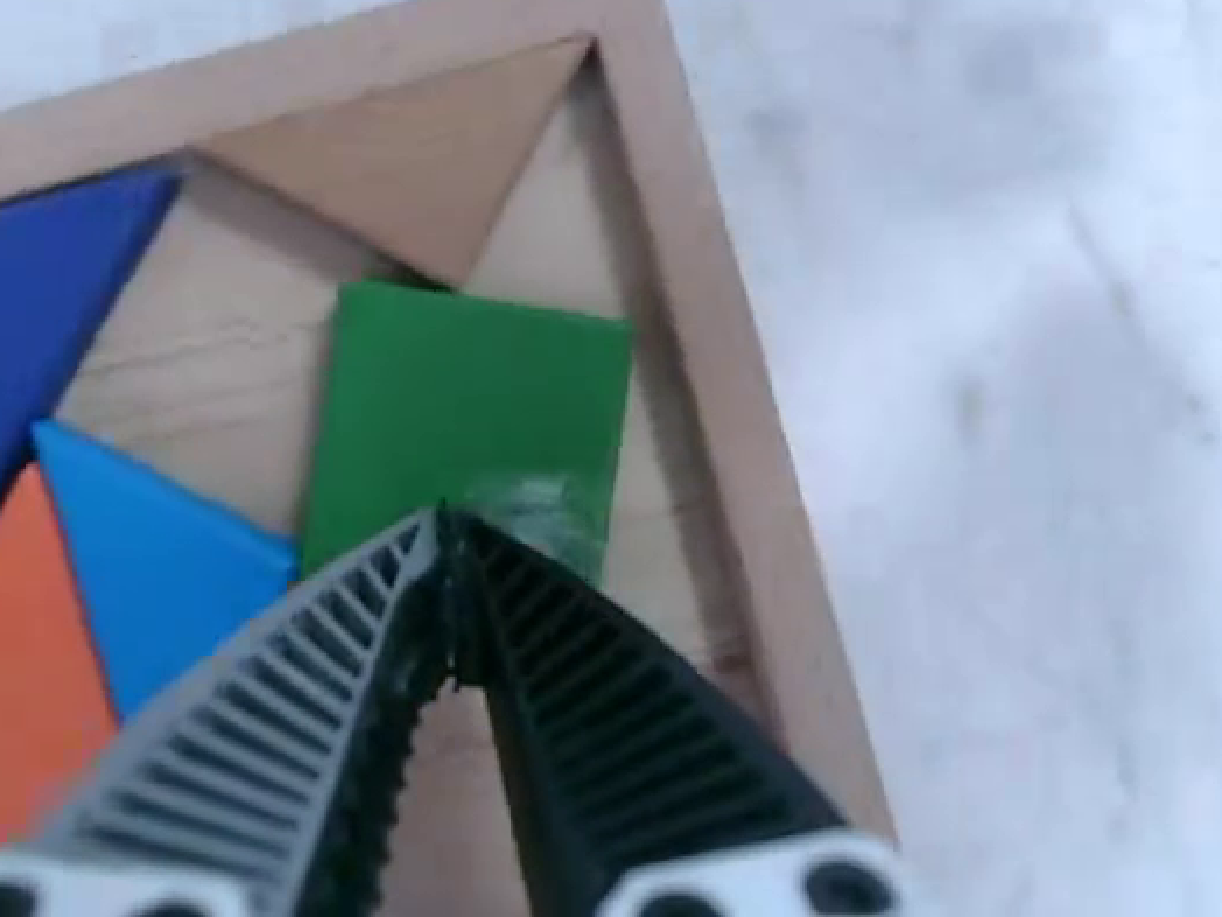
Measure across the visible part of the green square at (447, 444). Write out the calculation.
Physical span ≈ 3.3 cm
Endpoints: (317, 424), (616, 471)
Apparent span = sqrt((616 - 317)^2 + (471 - 424)^2) = 303 px
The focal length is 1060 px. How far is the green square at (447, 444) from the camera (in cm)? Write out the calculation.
Depth = focal length * physical span / apparent span = 1060 * 3.3 / 303 = 11.5 cm
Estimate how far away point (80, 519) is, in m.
0.110
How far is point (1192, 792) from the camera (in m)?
0.129
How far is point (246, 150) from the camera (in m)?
0.110
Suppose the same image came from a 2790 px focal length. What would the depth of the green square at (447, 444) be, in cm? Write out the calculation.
Depth = focal length * physical span / apparent span = 2790 * 3.3 / 303 = 30.4 cm
